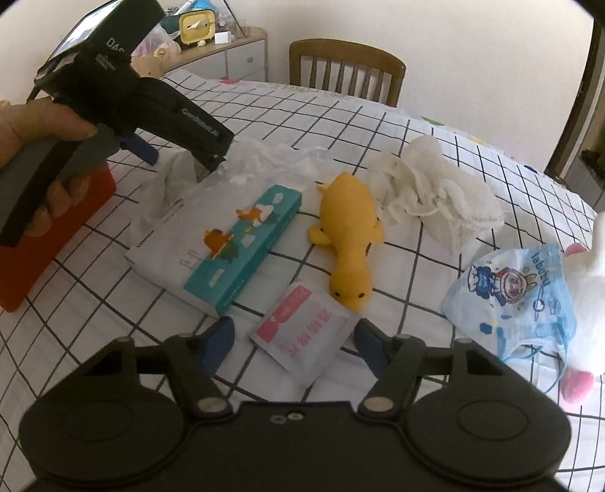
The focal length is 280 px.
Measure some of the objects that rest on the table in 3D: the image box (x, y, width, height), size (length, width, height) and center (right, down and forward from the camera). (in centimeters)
- white pink wipe packet: [248, 281, 113, 106], [4.6, 4.6, 1.7], [0.1, 4.8, 15.5] cm
- yellow plush duck: [308, 173, 77, 140], [9.2, 4.9, 3.6], [3.4, -0.3, 18.7] cm

